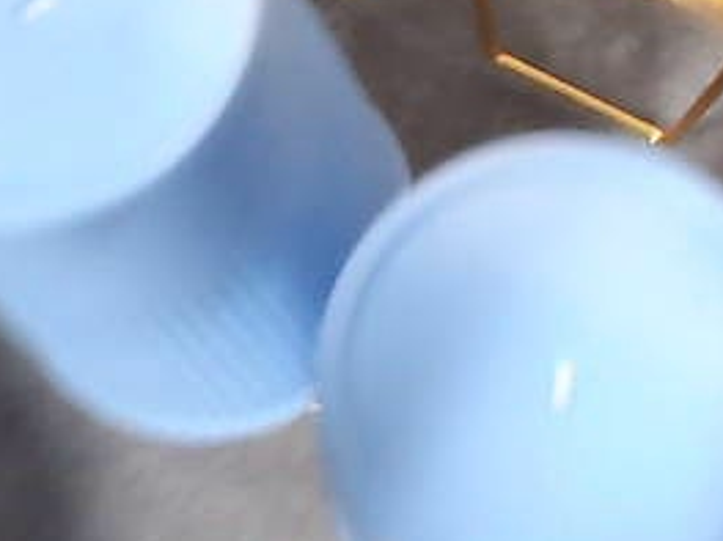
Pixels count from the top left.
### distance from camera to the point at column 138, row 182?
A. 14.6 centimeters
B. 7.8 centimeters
A

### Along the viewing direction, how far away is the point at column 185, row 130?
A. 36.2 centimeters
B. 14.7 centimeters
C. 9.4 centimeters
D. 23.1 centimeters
B

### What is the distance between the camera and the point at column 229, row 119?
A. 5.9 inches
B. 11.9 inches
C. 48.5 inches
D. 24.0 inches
A

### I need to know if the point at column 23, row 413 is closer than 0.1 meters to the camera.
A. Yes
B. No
B

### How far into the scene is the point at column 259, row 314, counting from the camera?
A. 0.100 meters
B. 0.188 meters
B

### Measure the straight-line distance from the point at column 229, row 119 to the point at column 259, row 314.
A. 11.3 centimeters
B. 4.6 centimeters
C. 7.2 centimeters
B

